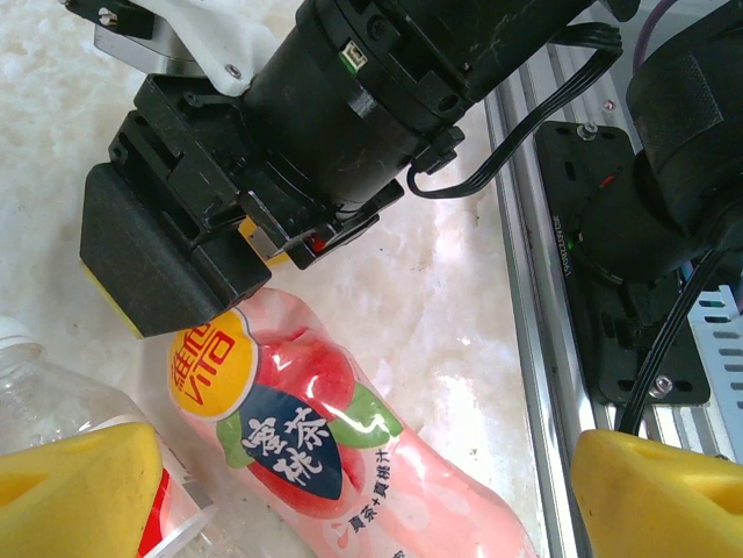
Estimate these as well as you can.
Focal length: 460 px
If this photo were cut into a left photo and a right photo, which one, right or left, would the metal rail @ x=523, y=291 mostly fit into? right
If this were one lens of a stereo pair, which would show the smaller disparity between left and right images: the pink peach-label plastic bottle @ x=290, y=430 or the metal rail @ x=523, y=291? the metal rail
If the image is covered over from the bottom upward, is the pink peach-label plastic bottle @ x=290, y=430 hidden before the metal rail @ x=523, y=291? yes
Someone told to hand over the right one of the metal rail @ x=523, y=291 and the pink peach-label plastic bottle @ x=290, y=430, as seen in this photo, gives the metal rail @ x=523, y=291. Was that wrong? no
